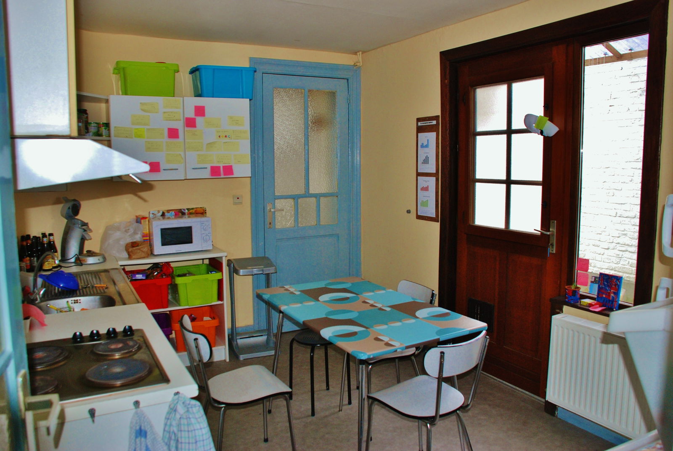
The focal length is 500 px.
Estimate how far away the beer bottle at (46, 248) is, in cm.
307.0
